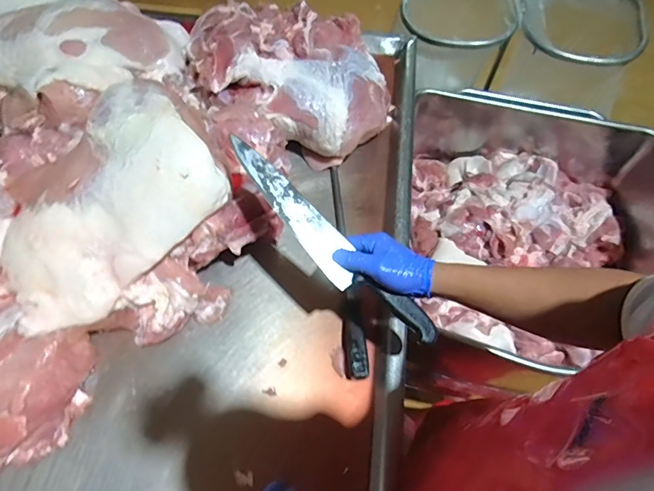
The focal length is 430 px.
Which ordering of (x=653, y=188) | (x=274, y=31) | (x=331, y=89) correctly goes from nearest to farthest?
(x=331, y=89) < (x=274, y=31) < (x=653, y=188)

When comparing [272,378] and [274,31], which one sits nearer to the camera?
[272,378]

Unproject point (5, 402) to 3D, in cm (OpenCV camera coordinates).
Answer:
(-40.8, 20.0, 55.1)

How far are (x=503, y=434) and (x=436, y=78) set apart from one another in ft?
3.803

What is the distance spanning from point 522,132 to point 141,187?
105.8cm

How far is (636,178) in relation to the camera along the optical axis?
1.147 m

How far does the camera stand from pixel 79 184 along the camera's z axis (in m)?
0.618

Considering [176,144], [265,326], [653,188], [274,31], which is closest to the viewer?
[176,144]

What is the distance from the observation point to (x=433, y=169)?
124.8 centimetres

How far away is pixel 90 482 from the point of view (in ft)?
1.869

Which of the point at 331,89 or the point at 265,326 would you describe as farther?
the point at 331,89

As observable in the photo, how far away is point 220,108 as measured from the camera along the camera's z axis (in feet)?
2.432

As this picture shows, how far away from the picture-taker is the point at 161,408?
0.616m

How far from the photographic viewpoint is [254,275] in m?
0.706

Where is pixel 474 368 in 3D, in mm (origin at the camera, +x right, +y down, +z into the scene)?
(328, 272, 950)

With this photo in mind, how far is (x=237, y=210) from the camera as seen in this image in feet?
2.113

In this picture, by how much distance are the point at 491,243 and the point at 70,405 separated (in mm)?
908

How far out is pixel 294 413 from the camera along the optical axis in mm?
611

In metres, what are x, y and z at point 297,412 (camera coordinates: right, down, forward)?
(-0.042, 0.237, 0.612)

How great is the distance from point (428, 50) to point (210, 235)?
2.568 feet

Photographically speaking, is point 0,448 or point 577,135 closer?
point 0,448

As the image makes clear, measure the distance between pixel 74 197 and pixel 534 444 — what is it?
2.054ft

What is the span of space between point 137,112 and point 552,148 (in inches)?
44.81
